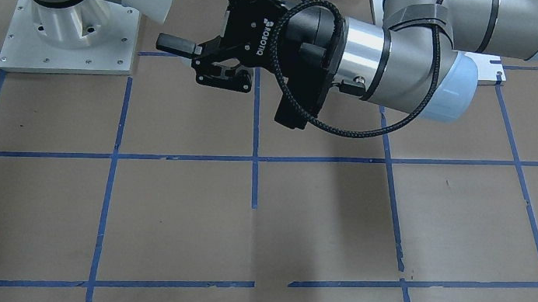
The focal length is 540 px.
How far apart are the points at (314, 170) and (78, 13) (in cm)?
54.3
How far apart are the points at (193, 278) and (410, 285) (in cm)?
34.5
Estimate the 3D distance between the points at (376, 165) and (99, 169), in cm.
49.0
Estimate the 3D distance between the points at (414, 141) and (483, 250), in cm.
23.6
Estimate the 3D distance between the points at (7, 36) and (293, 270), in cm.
75.4
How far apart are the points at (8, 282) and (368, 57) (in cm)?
65.3
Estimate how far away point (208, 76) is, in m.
0.57
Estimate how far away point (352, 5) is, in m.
1.17
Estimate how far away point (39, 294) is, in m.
0.83
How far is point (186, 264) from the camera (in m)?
0.86
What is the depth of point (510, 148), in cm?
100.3
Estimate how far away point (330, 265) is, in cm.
87.1
